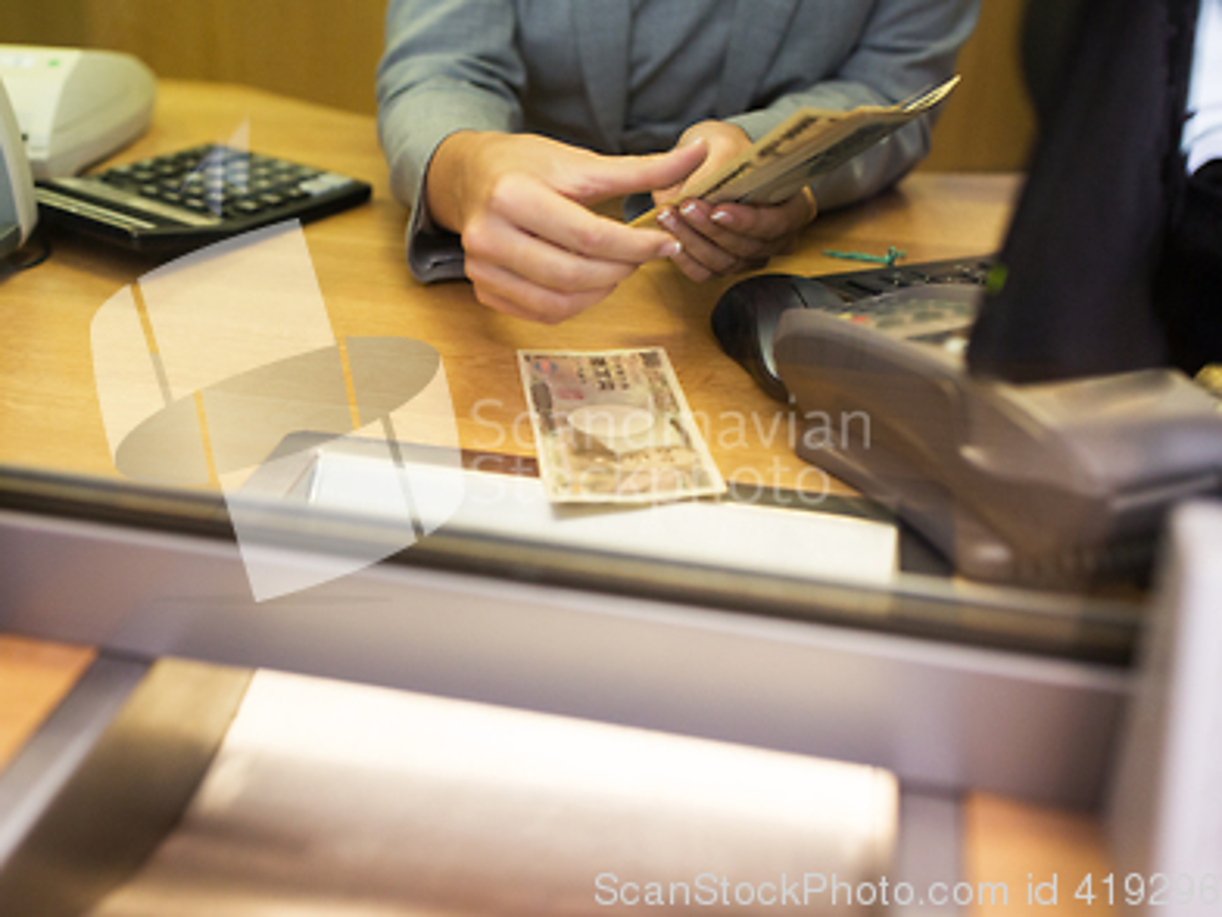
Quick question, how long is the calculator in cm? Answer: 19.0 centimeters
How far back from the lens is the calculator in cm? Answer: 73.7 centimeters
